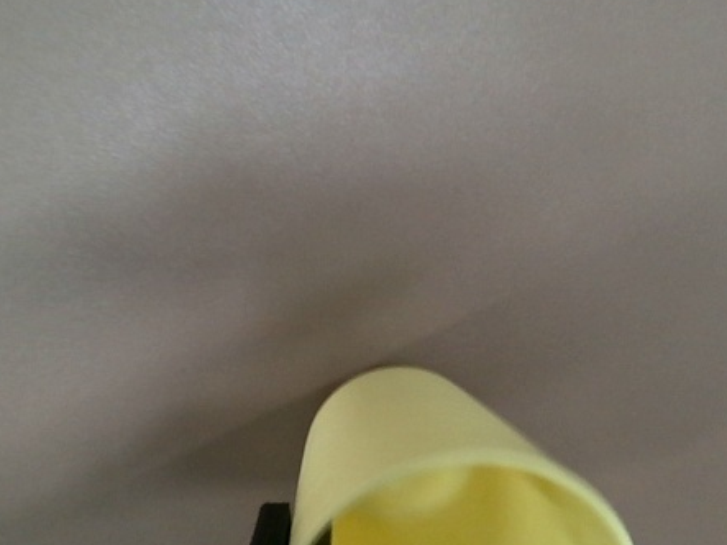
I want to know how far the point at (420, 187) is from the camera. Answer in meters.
0.196m
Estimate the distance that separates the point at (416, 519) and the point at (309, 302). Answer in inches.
3.2in
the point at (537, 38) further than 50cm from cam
no
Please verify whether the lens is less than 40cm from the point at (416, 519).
yes
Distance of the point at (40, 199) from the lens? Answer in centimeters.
17.9cm
